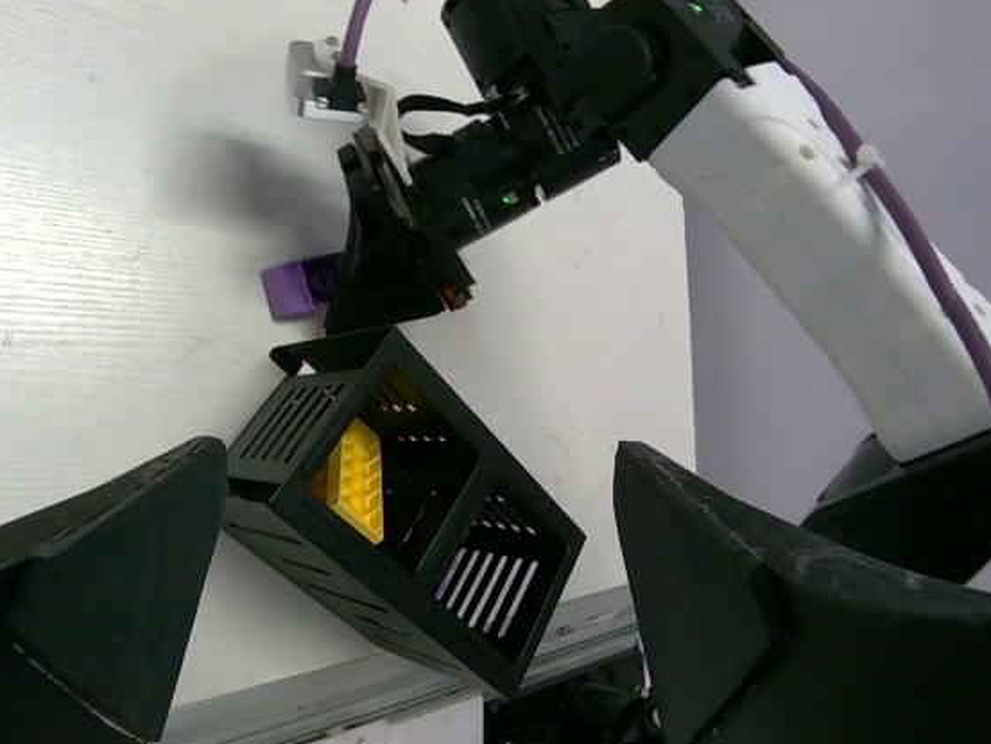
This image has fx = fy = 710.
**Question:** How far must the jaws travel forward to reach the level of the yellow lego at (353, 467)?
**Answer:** 12 centimeters in the pointing direction.

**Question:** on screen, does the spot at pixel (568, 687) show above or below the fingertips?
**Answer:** In the photo, the spot at pixel (568, 687) is below the fingertips.

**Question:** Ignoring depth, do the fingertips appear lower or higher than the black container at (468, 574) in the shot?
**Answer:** In the shot, the fingertips appear higher than the black container at (468, 574).

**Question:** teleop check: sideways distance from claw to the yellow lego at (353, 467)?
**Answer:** Just about 4 centimeters left.

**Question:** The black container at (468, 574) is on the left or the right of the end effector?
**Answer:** Right for the black container at (468, 574).

